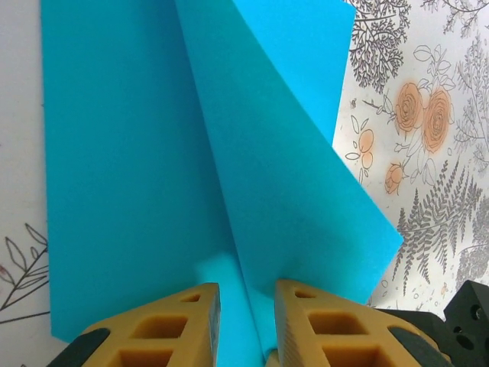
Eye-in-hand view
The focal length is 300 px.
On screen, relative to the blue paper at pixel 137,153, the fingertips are lower.
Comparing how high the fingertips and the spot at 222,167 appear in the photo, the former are lower.
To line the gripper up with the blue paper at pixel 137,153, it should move 3.0 cm left and 4.4 cm up.
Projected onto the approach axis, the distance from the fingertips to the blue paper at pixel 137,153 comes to 0.7 cm.
